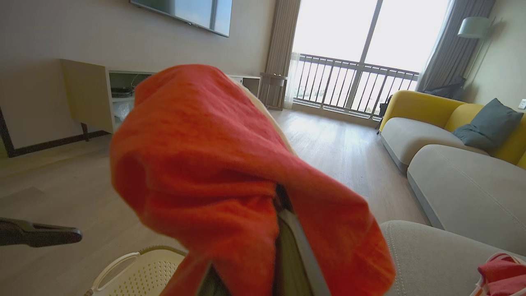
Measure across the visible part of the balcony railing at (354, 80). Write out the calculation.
Actual span ≈ 83.7 cm
Edges: (349, 113), (358, 62)
Apparent span = √((358 − 349)² + (113 − 62)²) = 52 px
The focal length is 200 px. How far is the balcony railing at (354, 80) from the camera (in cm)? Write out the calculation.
Distance = focal length × actual span / apparent span = 200 × 83.7 / 52 = 321.9 cm
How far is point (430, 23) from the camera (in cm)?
280.0
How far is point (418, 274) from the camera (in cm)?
32.2
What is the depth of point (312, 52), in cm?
354.3
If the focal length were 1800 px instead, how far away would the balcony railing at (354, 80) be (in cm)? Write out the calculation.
Distance = focal length × actual span / apparent span = 1800 × 83.7 / 52 = 2897.3 cm
